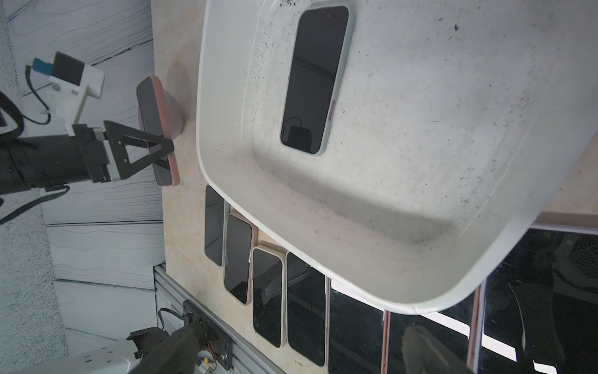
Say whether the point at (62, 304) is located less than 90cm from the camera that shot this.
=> Yes
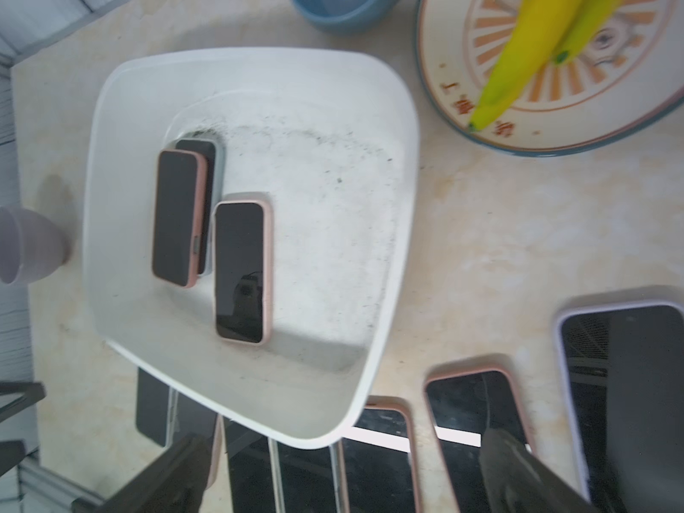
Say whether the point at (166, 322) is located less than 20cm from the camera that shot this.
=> No
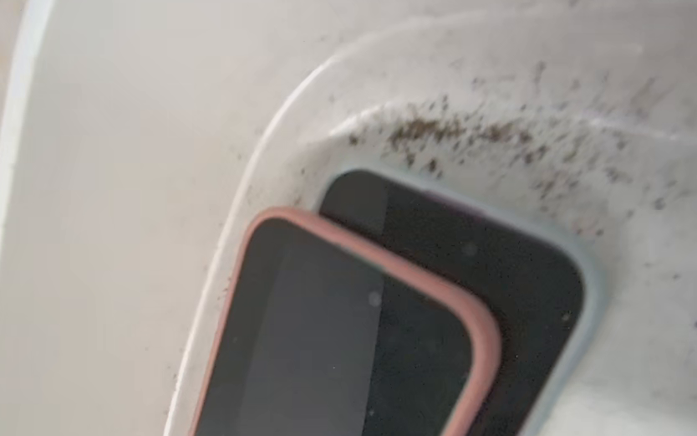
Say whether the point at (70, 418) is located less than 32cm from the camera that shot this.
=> Yes
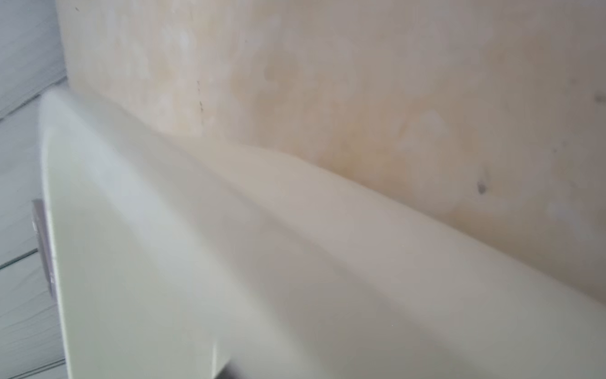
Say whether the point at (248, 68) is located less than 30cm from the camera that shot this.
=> Yes
